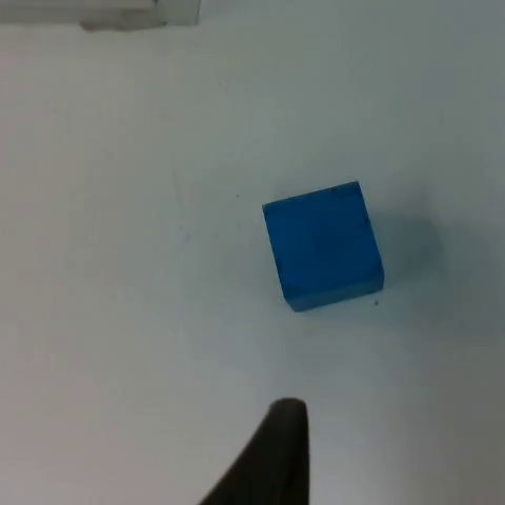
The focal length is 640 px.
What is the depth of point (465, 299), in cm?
34.2
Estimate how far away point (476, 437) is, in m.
0.327
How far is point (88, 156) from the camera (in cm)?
37.2
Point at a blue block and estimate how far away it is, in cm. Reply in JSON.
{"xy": [321, 236], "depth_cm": 30.3}
